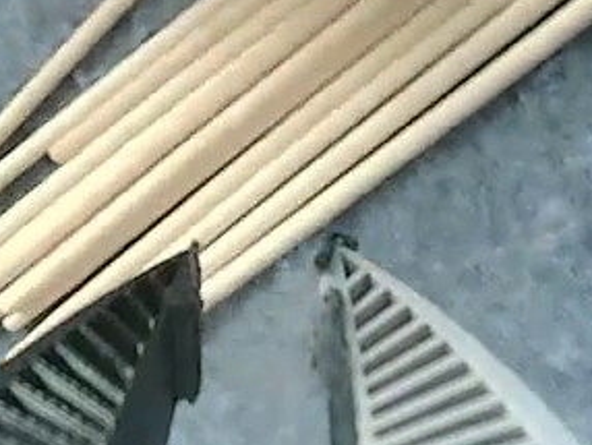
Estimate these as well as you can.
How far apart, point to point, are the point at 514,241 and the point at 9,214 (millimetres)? 119 millimetres.
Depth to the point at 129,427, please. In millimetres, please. 104 millimetres.
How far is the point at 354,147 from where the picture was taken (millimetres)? 202 millimetres.
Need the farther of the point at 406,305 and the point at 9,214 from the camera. The point at 9,214.
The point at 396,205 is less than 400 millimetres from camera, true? Yes.
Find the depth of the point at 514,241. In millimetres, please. 197 millimetres.
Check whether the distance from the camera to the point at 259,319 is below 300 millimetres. Yes.
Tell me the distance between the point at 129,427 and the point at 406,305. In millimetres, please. 35 millimetres.
